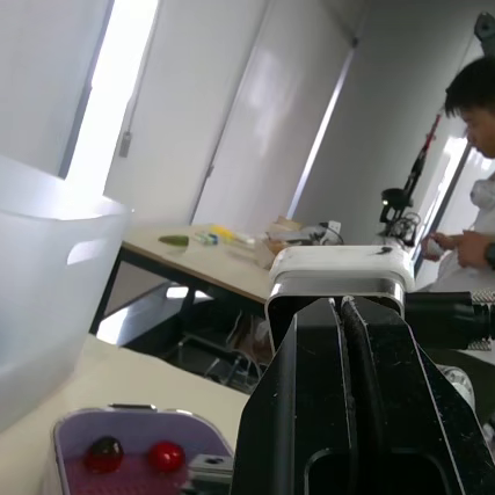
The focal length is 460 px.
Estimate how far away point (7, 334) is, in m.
0.377
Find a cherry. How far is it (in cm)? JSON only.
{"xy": [104, 457], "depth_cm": 38.5}
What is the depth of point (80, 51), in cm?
112.6
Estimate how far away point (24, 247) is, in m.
0.356
